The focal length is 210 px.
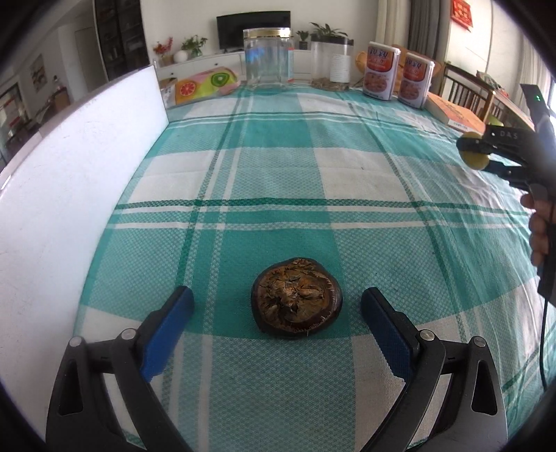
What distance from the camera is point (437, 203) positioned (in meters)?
0.157

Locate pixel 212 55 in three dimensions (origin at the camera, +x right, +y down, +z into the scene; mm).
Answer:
(-766, -2116, 1884)

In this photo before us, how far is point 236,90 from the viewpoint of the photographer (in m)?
0.341

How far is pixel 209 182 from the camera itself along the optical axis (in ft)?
0.577

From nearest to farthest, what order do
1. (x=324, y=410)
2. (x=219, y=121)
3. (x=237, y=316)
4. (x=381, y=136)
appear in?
(x=324, y=410) → (x=237, y=316) → (x=381, y=136) → (x=219, y=121)

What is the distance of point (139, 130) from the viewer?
0.192 meters

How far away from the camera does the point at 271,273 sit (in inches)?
4.24

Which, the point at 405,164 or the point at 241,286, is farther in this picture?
the point at 405,164

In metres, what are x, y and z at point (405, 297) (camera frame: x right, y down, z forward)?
(0.080, 0.041, 0.110)

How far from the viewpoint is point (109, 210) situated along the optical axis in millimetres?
155

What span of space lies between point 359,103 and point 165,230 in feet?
1.149

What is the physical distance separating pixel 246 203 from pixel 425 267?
5.48 inches

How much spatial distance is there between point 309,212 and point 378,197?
0.206 feet

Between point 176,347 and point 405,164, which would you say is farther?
point 405,164

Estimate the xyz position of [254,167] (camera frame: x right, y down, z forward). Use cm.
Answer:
(-1.8, -5.6, 18.6)

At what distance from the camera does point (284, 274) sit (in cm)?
10.5

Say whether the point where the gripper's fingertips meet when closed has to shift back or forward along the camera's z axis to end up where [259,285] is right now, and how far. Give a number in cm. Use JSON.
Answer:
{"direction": "back", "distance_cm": 2.5}

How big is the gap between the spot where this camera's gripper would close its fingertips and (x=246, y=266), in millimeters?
22

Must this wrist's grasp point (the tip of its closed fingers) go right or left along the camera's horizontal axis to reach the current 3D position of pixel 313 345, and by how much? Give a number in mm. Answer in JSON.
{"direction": "right", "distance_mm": 20}

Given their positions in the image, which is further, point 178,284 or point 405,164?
point 405,164

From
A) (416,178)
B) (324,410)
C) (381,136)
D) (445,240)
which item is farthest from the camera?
(381,136)

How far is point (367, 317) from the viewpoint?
0.328 feet

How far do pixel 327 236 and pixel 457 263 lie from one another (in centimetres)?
11.1

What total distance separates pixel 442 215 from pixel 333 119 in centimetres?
18.3

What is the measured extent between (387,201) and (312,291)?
0.111 meters

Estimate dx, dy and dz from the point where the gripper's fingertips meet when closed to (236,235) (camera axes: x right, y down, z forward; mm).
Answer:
(-26, -31, 11)

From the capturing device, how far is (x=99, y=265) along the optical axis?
126 millimetres
